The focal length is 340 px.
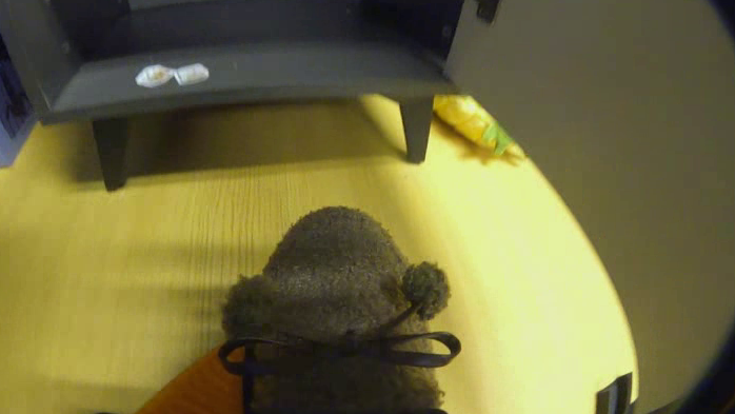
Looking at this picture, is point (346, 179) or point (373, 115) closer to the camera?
point (346, 179)

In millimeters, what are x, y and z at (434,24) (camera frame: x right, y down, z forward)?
(82, -208, 306)

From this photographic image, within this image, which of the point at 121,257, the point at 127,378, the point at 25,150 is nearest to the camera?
the point at 127,378

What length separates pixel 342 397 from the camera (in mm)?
89

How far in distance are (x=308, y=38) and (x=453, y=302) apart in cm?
31.1

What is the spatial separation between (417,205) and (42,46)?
36.9 cm

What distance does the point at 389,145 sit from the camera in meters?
0.402

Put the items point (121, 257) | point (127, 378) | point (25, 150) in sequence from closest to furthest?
point (127, 378) → point (121, 257) → point (25, 150)

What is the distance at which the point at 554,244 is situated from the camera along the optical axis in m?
0.360

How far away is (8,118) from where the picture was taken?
23.9 cm

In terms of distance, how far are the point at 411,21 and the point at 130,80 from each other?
30.8 centimetres

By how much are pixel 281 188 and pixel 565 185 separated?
25.0 cm

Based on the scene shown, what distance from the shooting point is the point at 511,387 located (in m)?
0.244

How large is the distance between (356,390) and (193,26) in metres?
0.398

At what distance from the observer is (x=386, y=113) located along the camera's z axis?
447mm

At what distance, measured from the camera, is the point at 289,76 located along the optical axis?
236 millimetres

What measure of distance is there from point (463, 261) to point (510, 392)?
149mm

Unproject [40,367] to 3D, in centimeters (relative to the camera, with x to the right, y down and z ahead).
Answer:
(-23.8, 15.6, 14.8)

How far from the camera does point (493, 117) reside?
0.819 feet

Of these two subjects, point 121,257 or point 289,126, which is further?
point 289,126

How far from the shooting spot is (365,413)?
0.085 m

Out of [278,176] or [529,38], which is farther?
[278,176]

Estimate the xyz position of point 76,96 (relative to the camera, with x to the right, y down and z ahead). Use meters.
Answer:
(-0.215, -0.099, 0.180)
